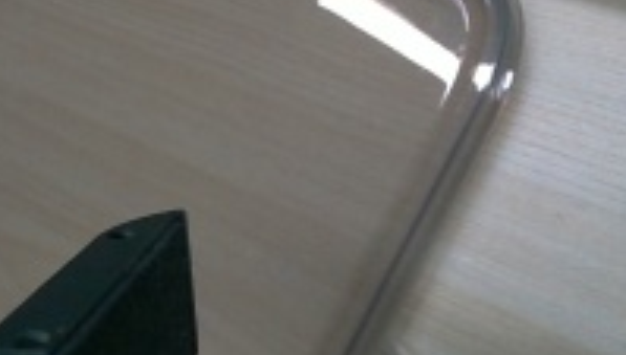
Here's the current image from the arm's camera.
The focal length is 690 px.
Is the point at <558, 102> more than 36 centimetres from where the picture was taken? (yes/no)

No.

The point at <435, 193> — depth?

15.7 centimetres.

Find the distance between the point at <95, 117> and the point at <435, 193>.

10.6 centimetres.

